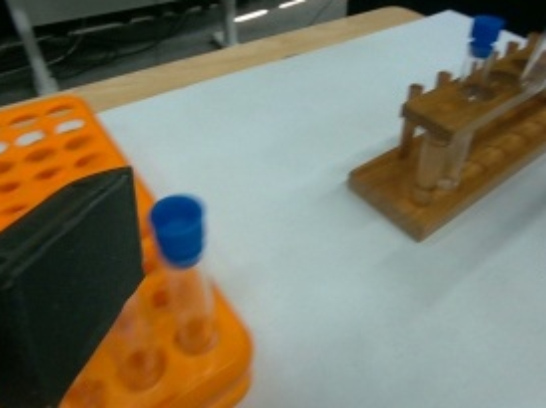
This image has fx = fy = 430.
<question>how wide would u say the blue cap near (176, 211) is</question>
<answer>1.3 centimeters</answer>
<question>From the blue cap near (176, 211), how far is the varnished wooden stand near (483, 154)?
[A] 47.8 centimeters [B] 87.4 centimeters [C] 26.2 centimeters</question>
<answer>[C] 26.2 centimeters</answer>
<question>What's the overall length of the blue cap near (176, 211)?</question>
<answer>2.1 centimeters</answer>
